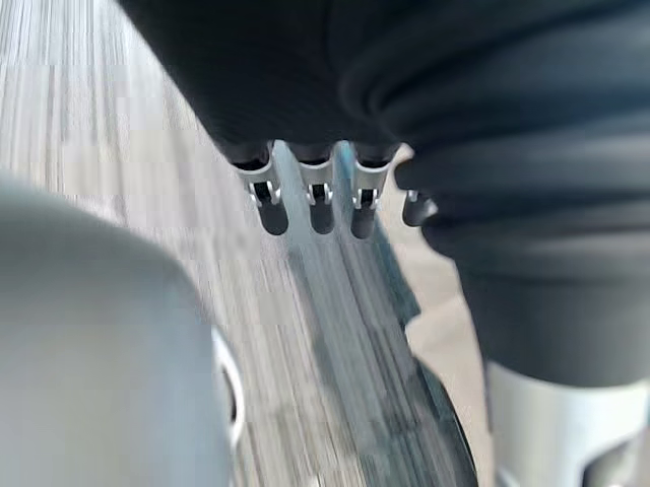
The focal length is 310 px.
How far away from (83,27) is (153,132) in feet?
0.97

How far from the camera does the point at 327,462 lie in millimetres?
505

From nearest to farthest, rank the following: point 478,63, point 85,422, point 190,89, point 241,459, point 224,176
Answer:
point 478,63 < point 190,89 < point 85,422 < point 241,459 < point 224,176

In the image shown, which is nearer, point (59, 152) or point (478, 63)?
point (478, 63)

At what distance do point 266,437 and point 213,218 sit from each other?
394 mm

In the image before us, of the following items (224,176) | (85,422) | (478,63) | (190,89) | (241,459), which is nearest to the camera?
(478,63)

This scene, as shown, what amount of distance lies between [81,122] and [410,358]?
78.3cm

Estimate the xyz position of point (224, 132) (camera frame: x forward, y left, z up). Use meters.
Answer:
(0.093, 0.033, 0.036)

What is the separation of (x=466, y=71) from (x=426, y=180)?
21 mm

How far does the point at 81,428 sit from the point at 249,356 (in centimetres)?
36.5

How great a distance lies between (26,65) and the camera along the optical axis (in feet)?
1.99

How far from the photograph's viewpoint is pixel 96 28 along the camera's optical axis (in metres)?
0.65

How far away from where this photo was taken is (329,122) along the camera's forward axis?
8.5 centimetres

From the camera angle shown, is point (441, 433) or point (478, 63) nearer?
point (478, 63)

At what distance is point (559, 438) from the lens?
0.209ft

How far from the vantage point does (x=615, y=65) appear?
4.5cm

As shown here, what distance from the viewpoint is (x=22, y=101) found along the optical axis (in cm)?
58.5

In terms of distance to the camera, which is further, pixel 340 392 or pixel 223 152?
pixel 340 392

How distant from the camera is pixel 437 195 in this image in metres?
0.07

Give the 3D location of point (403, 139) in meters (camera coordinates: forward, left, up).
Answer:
(0.069, -0.016, 0.026)

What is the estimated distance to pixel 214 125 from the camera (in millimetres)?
90

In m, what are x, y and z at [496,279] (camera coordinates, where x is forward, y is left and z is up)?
(0.064, -0.034, -0.005)

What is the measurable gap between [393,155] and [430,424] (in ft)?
1.95
